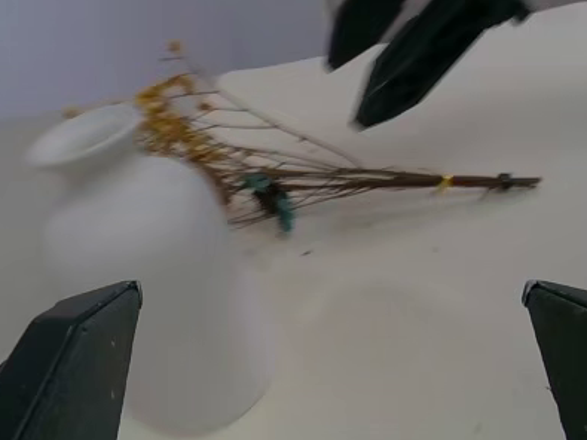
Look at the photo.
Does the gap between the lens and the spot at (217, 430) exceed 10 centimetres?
yep

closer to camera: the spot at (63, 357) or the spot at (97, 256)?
Of the spot at (63, 357) and the spot at (97, 256), nearest the camera position is the spot at (63, 357).

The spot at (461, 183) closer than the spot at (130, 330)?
nope

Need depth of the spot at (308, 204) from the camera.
From where the picture was taken, the spot at (308, 204) is about 40.8 centimetres away.

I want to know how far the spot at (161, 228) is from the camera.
The spot at (161, 228) is at a depth of 22.4 centimetres.

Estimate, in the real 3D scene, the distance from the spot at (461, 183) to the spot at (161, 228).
The distance separating the spot at (461, 183) and the spot at (161, 228) is roughly 21.8 centimetres.

